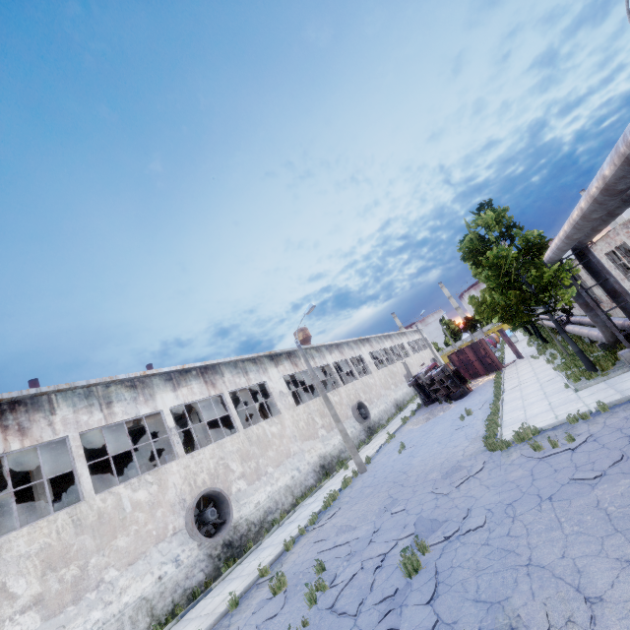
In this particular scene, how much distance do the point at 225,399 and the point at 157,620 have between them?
10.0 m

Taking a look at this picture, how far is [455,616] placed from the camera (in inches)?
212

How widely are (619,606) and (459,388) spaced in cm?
2225

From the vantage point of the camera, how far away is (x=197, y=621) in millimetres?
10711

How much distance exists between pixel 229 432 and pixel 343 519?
62.6 ft

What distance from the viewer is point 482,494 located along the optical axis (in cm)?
883

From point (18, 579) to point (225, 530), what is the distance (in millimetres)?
7205

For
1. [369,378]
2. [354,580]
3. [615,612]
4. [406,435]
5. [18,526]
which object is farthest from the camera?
[369,378]

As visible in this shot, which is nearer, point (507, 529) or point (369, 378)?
point (507, 529)

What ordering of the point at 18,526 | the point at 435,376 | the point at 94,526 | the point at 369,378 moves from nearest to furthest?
the point at 18,526
the point at 94,526
the point at 435,376
the point at 369,378

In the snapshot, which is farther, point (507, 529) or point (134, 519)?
point (134, 519)

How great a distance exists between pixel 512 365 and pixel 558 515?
76.9 feet

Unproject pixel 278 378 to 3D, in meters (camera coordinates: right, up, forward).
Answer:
(-2.86, -4.92, 24.42)

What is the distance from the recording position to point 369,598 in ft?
23.2

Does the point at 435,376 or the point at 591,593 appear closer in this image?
the point at 591,593

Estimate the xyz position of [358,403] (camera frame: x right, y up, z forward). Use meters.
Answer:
(4.28, -8.60, 30.75)

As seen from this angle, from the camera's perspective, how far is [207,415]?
36188mm

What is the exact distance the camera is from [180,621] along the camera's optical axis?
11.5m

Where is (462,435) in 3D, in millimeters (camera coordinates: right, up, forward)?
(7114, -5829, 15227)

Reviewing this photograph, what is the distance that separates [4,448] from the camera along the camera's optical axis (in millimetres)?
11211

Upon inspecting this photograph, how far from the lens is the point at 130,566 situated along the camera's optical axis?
12.0 meters

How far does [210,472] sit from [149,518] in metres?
3.42

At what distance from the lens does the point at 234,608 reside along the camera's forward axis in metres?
10.1
